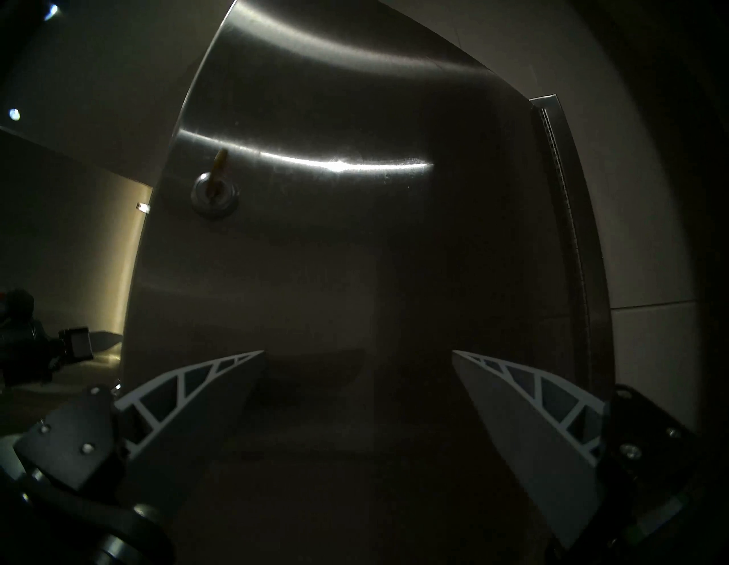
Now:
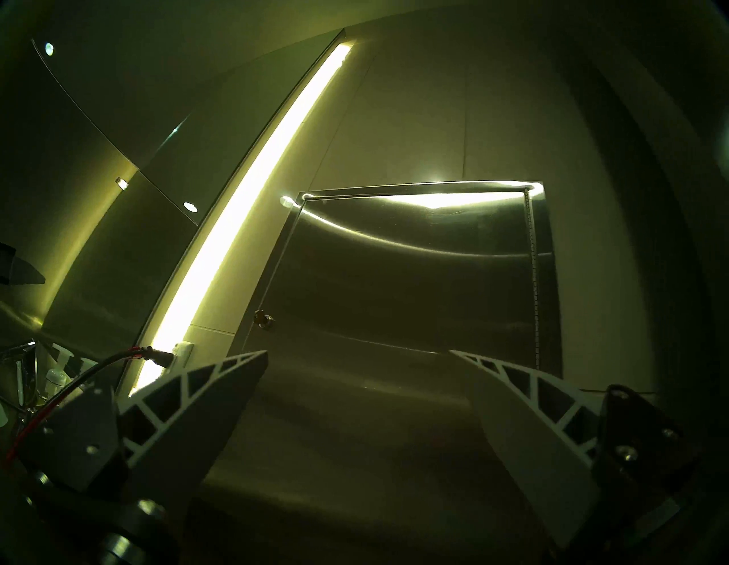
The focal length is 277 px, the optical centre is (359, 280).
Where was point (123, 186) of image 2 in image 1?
[145, 210]
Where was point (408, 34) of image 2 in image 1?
out of view
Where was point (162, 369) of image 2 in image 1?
hidden
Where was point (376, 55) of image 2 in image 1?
out of view
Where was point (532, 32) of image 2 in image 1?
out of view
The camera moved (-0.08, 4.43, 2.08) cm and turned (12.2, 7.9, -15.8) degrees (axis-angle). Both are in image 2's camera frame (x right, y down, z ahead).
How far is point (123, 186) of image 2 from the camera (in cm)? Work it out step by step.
Match in image 1: (145, 210)
Lens distortion: too large to triangulate
Estimated depth ≈ 93.3 cm
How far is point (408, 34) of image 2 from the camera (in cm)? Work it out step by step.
Match in image 1: out of view, so can't triangulate
Estimated depth ≈ 88.8 cm
